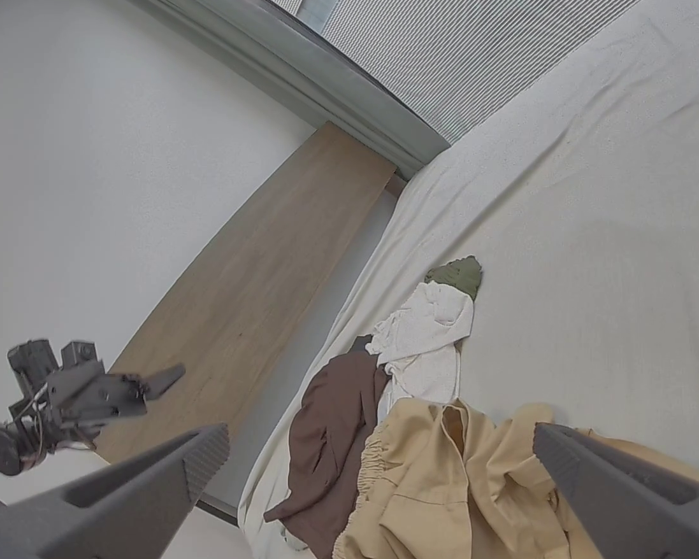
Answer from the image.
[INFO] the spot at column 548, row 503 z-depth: 195 mm
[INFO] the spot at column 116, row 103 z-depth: 1065 mm
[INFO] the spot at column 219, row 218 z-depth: 1129 mm
